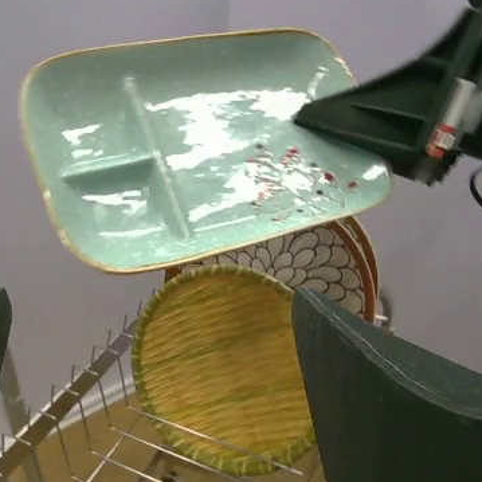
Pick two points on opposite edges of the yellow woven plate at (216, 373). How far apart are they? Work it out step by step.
Physical span ≈ 17.4 cm
Edge pixels: (203, 268), (233, 475)
Apparent span = √((233 - 203)² + (475 - 268)²) = 209 px
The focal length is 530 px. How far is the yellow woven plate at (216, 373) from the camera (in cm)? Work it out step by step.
Depth = focal length · physical span / apparent span = 530 · 17.4 / 209 = 44.1 cm
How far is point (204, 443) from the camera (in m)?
0.452
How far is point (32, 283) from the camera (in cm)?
82.3
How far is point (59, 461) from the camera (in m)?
0.850
